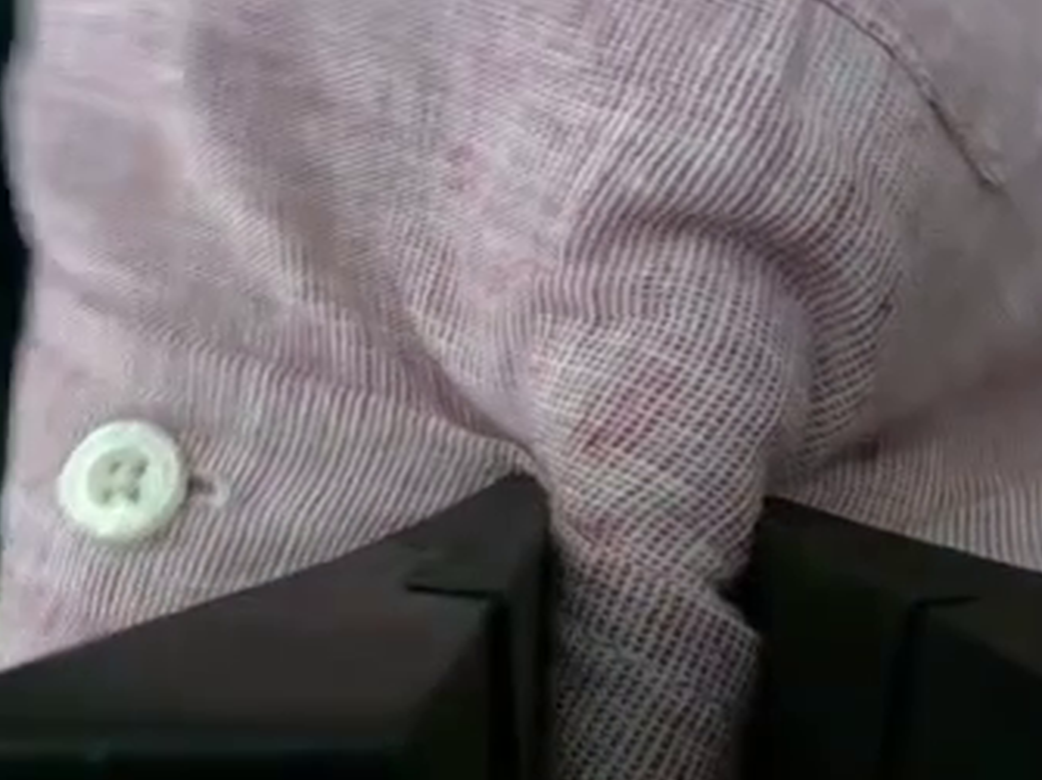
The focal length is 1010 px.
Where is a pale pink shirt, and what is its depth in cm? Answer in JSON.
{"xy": [723, 197], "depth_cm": 8.9}
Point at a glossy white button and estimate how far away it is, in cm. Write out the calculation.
Location: (122, 477)
Edge pixels: (84, 533), (163, 434)
Span in pixels = √((163 - 84)² + (533 - 434)²) = 127 px
Actual span ≈ 1.3 cm
Distance = focal length × actual span / span in pixels = 1010 × 1.3 / 127 = 10.3 cm
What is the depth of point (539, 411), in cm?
9.3
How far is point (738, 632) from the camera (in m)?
0.086
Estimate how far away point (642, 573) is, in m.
0.086
